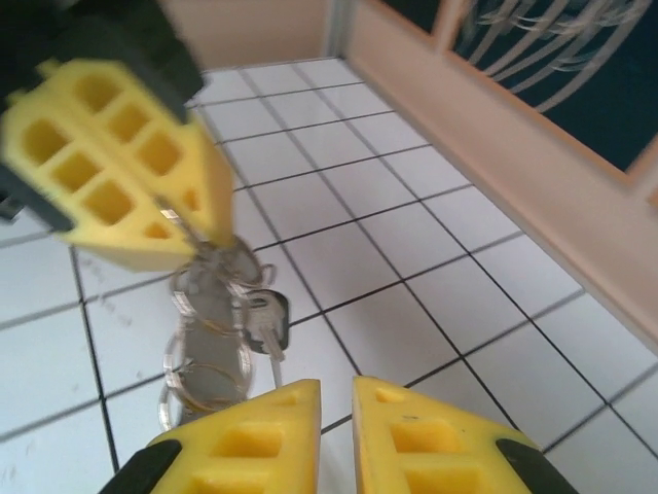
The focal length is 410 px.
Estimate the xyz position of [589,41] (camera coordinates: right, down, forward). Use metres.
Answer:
(0.284, -0.228, 0.437)

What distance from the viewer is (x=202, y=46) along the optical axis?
700 mm

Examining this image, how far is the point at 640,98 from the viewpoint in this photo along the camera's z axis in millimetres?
412

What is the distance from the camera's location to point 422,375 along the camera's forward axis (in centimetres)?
37.2

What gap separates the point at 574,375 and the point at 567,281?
0.126 meters

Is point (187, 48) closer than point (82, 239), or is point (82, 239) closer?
point (82, 239)

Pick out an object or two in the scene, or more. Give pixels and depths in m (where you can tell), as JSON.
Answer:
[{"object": "side wall", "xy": [483, 135], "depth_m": 0.591}, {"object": "keyring", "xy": [208, 341]}]

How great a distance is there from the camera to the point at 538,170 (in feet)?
1.742

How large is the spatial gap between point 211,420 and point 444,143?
63.6 centimetres

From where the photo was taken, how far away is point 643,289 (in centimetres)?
45.6

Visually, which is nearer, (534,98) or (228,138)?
(534,98)

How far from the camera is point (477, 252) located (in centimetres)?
48.6

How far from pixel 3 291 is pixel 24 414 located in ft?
0.414

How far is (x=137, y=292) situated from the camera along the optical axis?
38.6 cm

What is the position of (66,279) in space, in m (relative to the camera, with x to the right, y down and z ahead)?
(-0.251, 0.027, 0.385)

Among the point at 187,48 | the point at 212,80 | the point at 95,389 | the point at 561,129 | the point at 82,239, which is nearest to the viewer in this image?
the point at 82,239

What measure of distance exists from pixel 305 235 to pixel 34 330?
0.893 feet

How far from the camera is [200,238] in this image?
11.5 cm
